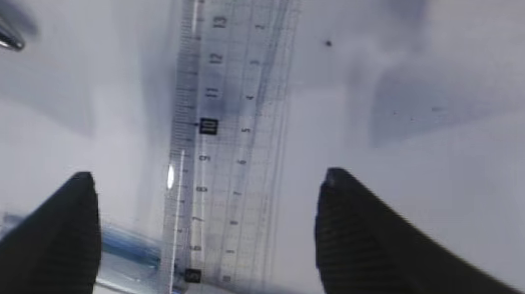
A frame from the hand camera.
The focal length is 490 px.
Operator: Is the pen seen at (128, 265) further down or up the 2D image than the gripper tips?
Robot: Down.
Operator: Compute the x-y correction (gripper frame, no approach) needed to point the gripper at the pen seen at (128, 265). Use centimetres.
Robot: 2.4 cm to the left; 4.6 cm down.
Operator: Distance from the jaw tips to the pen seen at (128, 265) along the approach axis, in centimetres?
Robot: 2.0 cm.
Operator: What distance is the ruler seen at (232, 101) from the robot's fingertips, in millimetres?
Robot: 28 mm.
